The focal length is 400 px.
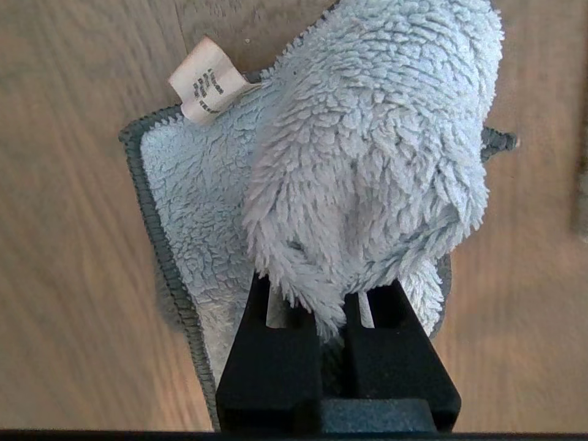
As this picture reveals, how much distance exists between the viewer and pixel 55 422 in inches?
8.01

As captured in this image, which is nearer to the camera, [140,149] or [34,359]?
[140,149]

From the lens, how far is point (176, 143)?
13.7 centimetres

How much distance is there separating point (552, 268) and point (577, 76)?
89 mm

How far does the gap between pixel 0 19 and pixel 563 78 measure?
7.94 inches

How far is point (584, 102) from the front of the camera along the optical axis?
0.528 feet

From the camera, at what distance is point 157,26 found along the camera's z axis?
134mm

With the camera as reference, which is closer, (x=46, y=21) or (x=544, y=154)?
(x=46, y=21)

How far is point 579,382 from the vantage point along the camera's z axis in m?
0.231

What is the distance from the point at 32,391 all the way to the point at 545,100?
26.5 cm

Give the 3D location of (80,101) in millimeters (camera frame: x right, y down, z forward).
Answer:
(-77, -42, 141)

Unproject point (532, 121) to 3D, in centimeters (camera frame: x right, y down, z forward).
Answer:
(9.5, -4.0, 16.3)

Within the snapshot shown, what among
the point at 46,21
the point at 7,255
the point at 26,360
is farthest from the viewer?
the point at 26,360

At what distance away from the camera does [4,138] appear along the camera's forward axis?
14.3 centimetres

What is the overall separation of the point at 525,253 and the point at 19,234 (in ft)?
0.729

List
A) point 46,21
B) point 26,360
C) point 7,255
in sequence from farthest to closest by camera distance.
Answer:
point 26,360 > point 7,255 > point 46,21

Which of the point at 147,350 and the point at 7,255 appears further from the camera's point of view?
the point at 147,350

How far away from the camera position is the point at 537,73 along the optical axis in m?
0.155

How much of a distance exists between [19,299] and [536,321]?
0.249 meters

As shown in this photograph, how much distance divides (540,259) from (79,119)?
0.684ft

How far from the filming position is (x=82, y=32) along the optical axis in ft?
0.435

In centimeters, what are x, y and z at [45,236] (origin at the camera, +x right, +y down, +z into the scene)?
(-10.2, 0.7, 16.0)

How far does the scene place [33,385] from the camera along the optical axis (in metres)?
0.190
